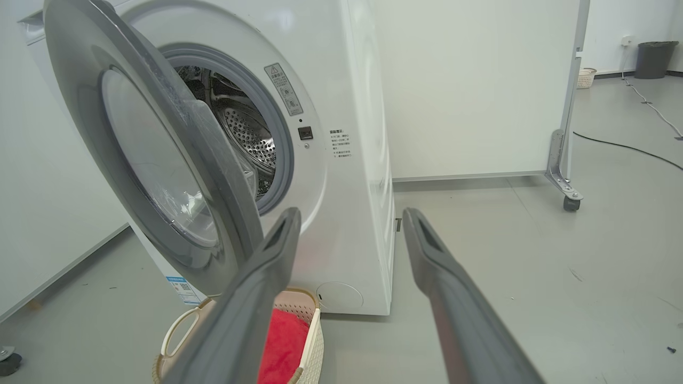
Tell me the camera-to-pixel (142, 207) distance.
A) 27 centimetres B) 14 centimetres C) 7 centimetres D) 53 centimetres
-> D
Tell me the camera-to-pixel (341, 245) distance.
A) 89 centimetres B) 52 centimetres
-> B
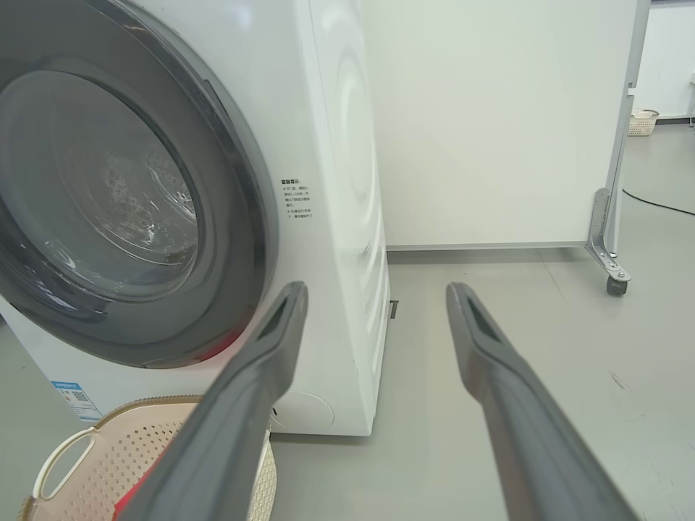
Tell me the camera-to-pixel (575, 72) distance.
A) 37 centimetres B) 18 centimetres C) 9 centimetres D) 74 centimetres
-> D
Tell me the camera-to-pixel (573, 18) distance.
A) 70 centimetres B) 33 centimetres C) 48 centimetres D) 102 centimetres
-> A
